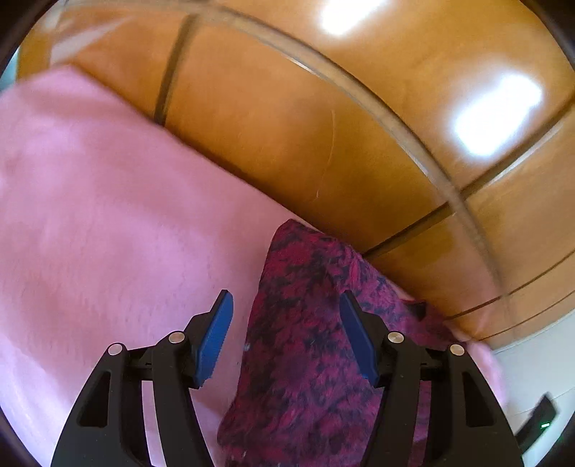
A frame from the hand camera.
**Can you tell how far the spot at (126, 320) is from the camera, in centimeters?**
11.5 cm, roughly.

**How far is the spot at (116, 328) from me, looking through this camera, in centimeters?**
That's 10.8 cm.

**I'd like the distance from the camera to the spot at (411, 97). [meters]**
Close to 0.174 m.

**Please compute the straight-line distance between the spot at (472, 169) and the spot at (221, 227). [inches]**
roughly 12.4 in

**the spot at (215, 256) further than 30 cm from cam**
no

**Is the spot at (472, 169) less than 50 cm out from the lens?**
yes

